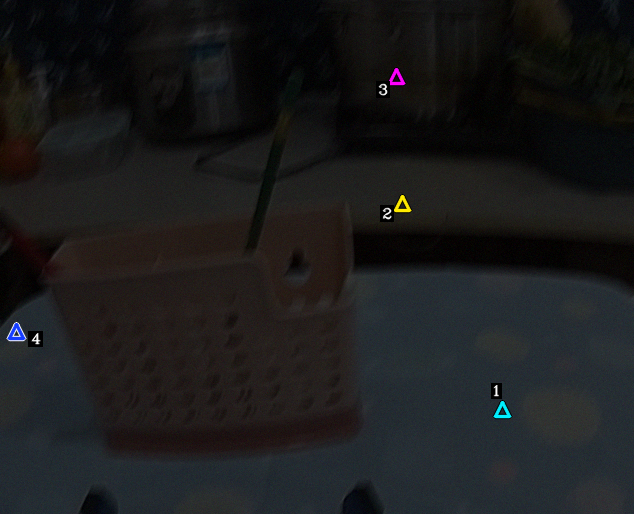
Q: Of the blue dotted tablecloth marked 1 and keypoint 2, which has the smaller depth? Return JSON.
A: {"answer": "blue dotted tablecloth marked 1"}
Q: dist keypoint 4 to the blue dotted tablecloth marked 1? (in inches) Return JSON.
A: {"answer_in": 18.7}
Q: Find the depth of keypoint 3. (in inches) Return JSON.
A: {"answer_in": 30.6}
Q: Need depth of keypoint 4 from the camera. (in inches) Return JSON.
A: {"answer_in": 21.2}
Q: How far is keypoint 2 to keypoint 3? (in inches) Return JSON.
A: {"answer_in": 8.8}
